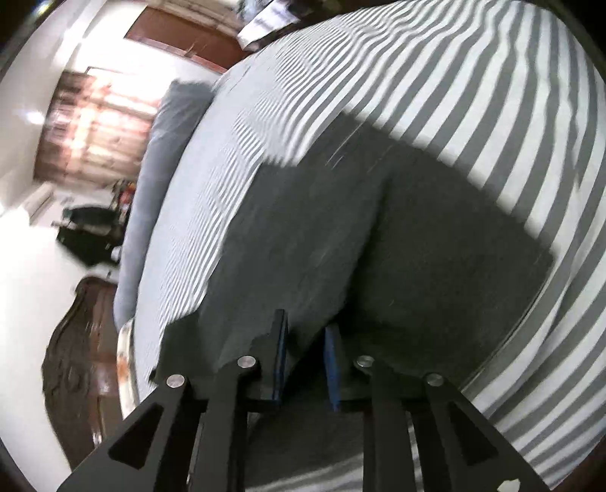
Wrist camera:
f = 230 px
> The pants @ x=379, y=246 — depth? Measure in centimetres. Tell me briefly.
Maybe 9.9 centimetres.
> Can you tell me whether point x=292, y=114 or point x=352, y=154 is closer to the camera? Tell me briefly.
Point x=352, y=154 sits closer.
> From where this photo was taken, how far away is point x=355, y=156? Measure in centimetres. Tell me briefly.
It's about 11.3 centimetres away.
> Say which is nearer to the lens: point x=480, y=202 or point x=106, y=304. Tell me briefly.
The closer one is point x=480, y=202.
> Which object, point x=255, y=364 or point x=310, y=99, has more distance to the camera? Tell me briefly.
Point x=310, y=99 is deeper.
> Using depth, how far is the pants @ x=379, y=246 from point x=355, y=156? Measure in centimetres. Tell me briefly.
Straight line: 5.2 centimetres.
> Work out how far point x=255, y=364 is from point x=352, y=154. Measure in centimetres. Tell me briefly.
Best guess: 11.1 centimetres.
